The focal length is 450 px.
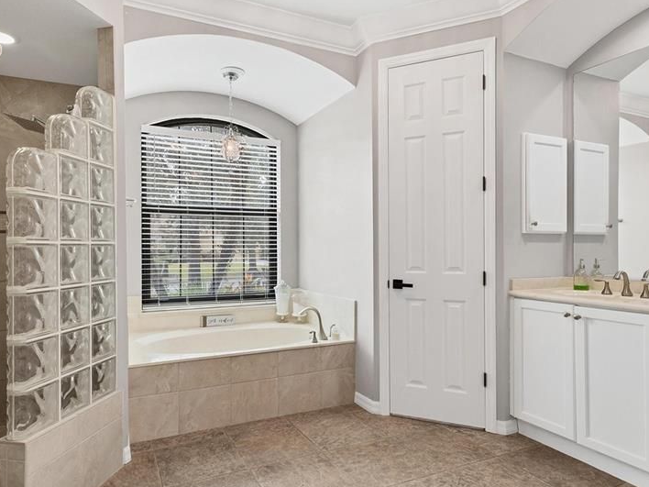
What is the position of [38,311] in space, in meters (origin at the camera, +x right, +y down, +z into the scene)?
(-1.18, 0.28, 1.75)

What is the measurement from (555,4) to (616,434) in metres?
2.26

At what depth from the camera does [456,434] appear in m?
2.77

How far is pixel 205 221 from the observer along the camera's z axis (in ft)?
13.3

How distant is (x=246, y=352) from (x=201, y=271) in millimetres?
1352

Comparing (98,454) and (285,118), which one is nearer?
(98,454)

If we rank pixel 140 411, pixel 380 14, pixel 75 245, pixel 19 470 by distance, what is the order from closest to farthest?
pixel 19 470 < pixel 75 245 < pixel 140 411 < pixel 380 14

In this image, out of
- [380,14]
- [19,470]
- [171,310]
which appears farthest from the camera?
[171,310]

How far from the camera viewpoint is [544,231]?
294cm

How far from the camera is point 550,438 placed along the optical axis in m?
2.62

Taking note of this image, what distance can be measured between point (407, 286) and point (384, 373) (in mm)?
624

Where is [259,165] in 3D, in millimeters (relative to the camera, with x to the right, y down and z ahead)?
(-633, -744, 4303)

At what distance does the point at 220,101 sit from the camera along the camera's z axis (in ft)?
13.4

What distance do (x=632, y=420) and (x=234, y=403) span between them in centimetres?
215

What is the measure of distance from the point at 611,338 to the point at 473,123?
57.0 inches

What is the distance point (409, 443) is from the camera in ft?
8.58

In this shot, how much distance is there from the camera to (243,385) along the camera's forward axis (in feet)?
9.40

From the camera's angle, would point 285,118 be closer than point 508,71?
No

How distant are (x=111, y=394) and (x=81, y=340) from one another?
0.39 m

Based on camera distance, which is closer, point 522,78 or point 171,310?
point 522,78

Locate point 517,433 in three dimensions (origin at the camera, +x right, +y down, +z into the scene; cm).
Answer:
(119, 118, 281)

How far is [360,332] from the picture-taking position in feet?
10.7

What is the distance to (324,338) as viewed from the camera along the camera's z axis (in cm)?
361
